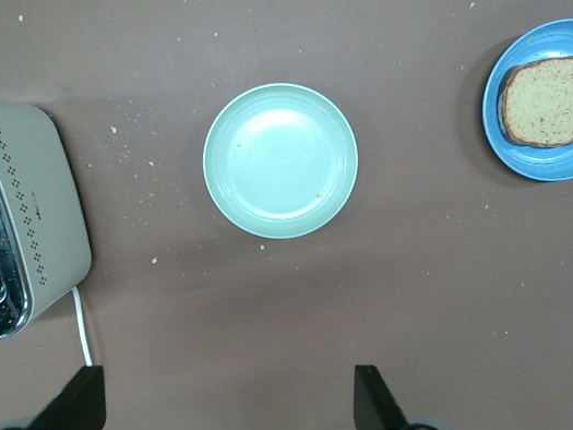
Which way, left or right, should the plate at column 279, row 150 be dragged across the image to reach the bread slice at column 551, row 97? -> right
Can you tell me if the plate at column 279, row 150 is too wide for a gripper that opens to 3 inches? -> yes
